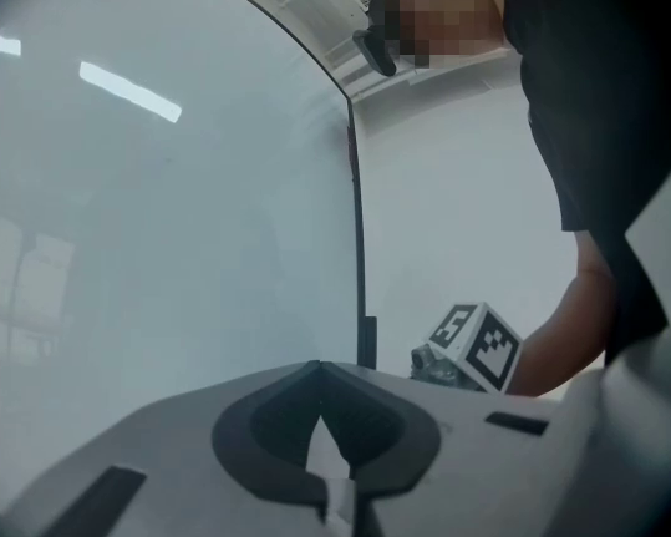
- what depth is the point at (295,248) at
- 19.0 centimetres.
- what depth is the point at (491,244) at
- 78.2 centimetres.
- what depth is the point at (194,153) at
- 10.9 centimetres.
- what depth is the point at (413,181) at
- 111.1 centimetres.
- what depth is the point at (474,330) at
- 14.7 centimetres.
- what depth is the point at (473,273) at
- 80.2 centimetres.
